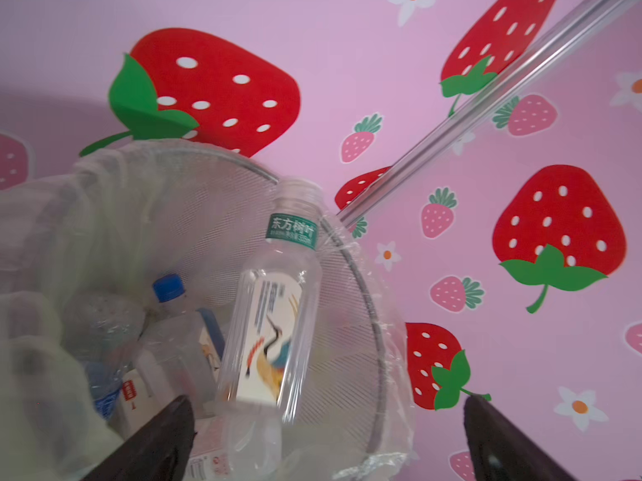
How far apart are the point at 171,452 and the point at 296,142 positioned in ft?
1.212

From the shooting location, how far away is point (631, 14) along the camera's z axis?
392mm

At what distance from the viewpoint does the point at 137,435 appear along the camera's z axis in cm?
7.3

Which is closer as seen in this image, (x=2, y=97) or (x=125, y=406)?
(x=2, y=97)

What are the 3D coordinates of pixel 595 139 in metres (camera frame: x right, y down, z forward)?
(0.413, -0.142, 0.411)

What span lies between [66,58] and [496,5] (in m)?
0.445

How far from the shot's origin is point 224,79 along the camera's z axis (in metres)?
0.280

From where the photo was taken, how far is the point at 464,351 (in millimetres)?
517

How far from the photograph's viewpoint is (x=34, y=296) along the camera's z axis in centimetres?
11.5

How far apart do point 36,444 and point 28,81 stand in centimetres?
24.3

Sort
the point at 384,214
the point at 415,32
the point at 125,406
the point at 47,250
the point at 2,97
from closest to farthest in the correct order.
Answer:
the point at 47,250
the point at 2,97
the point at 125,406
the point at 415,32
the point at 384,214

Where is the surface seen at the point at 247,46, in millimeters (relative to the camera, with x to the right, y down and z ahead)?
(-66, -164, 263)

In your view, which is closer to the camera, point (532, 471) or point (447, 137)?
point (532, 471)

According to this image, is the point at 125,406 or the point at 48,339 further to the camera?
the point at 125,406

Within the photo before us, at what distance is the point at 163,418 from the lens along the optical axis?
0.081 metres

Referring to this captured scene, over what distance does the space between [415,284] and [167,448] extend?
0.555m

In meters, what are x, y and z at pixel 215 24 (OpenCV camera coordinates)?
(-0.085, -0.164, 0.239)

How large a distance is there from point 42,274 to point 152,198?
4.40 inches

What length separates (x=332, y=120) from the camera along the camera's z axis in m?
0.394

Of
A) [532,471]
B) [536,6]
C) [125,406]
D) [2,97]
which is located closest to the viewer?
[532,471]

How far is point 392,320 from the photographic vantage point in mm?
297

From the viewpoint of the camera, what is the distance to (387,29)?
31.1 cm

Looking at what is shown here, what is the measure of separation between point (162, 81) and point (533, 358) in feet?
2.040
